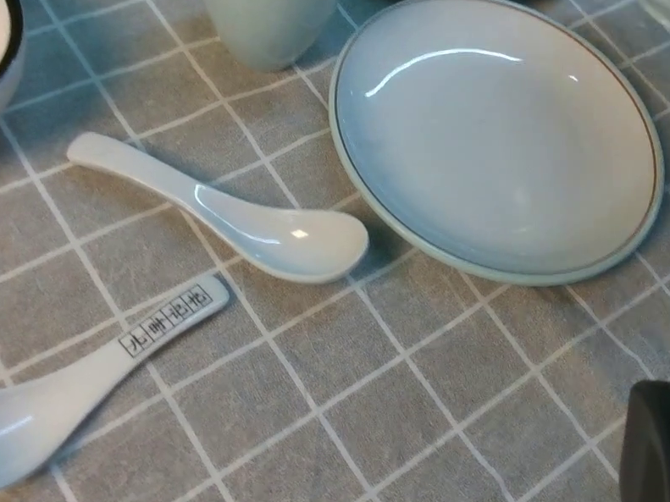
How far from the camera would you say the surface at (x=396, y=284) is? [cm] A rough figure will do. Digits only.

36

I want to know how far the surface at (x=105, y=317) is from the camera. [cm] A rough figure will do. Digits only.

33

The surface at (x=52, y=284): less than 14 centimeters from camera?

nope

